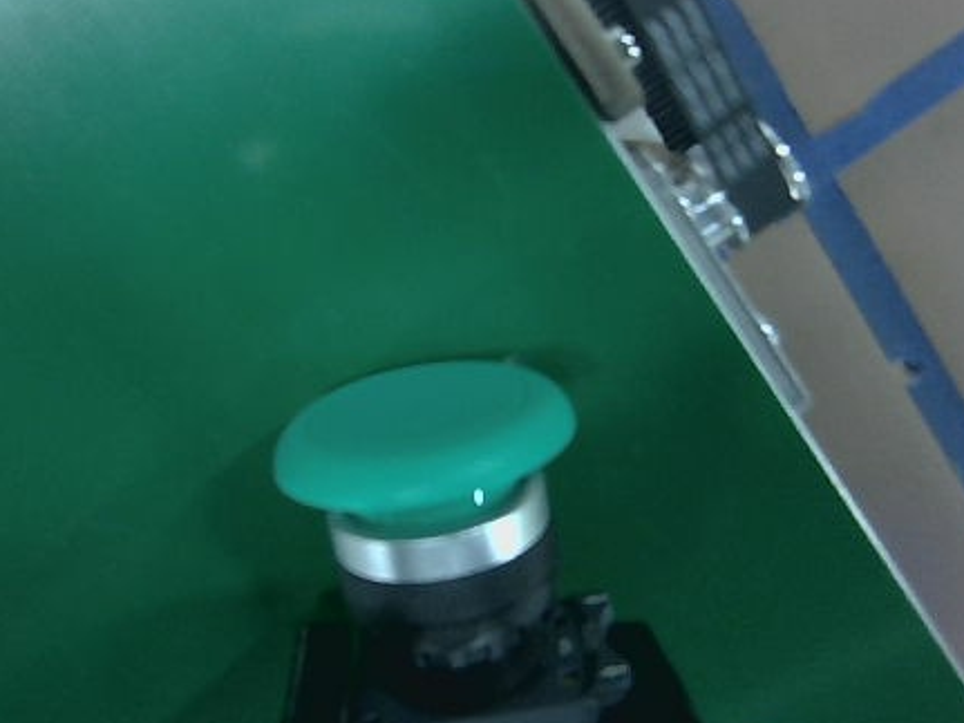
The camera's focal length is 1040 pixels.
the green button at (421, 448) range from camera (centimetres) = 13.1
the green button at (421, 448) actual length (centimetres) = 4.1
